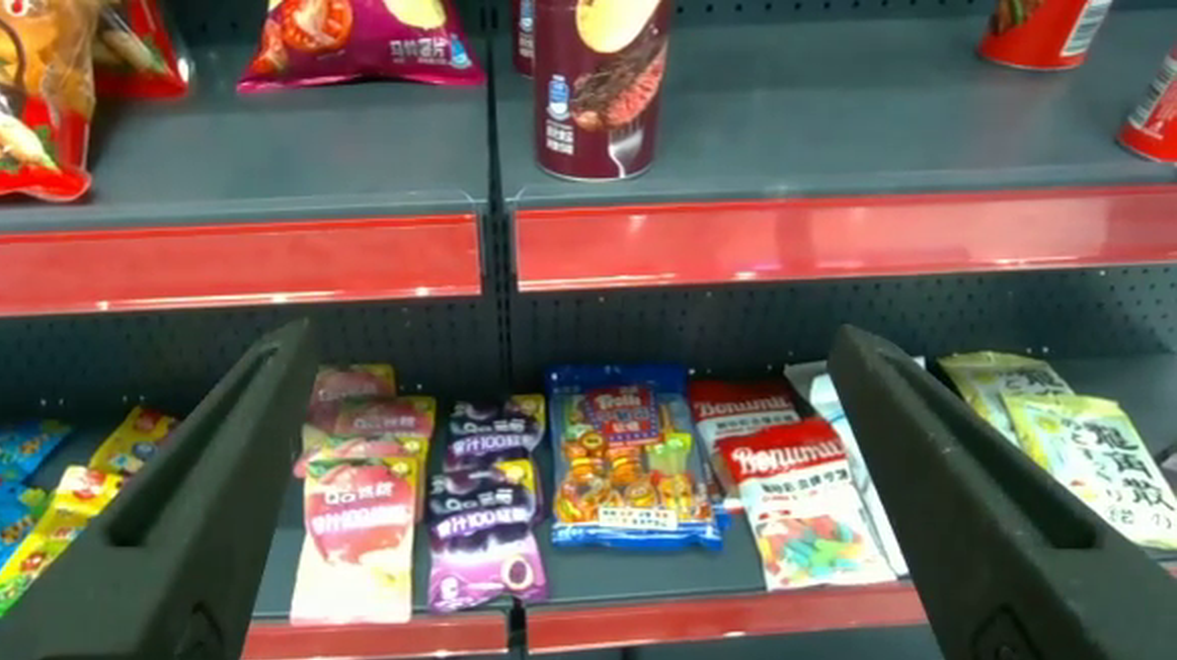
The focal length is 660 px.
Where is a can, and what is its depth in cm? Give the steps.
Position in the image: (598, 37)
Edge pixels: (535, 90), (661, 90)
Apparent size = 661 - 535 = 126 px
Real size: about 6.2 cm
Distance from the camera = focal length * real size / apparent size = 660 * 6.2 / 126 = 32.5 cm
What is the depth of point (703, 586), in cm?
61.9
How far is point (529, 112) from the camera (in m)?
0.413
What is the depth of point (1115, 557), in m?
0.075
